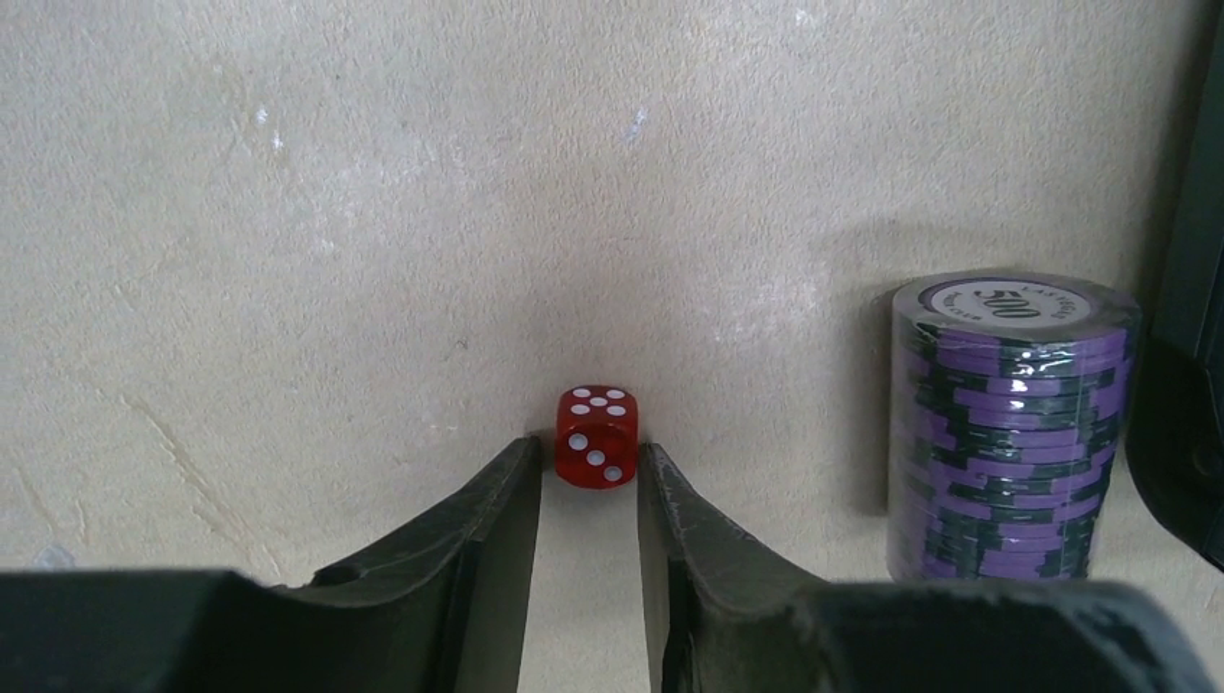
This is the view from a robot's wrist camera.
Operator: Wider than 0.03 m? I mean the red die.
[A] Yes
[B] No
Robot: [B]
